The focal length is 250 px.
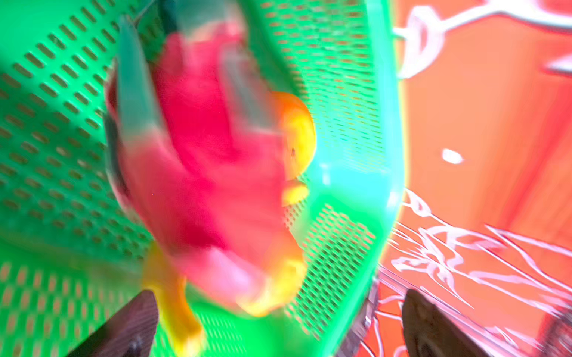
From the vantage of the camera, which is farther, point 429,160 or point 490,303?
point 490,303

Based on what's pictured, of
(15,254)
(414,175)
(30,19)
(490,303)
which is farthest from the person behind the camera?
(490,303)

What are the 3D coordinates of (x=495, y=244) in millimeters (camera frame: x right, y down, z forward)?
(292, 85, 369)

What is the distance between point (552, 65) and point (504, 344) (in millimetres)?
696

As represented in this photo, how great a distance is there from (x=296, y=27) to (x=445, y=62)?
131 millimetres

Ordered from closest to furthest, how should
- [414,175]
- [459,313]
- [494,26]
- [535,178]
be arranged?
[494,26], [535,178], [414,175], [459,313]

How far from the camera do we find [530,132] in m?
0.220

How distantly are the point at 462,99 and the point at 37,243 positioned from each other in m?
0.333

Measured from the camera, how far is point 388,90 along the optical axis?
0.213 m

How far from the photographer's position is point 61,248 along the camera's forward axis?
15.1 cm

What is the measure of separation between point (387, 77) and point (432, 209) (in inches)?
10.45

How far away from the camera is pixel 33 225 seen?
5.39 inches

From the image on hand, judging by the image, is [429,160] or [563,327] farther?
[563,327]

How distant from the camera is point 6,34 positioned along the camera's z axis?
105mm

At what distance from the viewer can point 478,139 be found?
254 millimetres

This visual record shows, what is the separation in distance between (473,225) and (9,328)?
1.518 ft

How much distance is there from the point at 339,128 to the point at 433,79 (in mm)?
99

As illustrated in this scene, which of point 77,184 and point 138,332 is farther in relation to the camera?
point 77,184

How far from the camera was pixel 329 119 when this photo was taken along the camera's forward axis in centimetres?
28.1

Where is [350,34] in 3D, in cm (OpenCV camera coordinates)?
(5.0, -10.6, 19.2)

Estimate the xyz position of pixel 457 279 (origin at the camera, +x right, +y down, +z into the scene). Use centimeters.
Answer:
(34.3, 18.8, 53.3)

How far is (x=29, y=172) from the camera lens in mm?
128

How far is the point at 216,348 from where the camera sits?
211mm
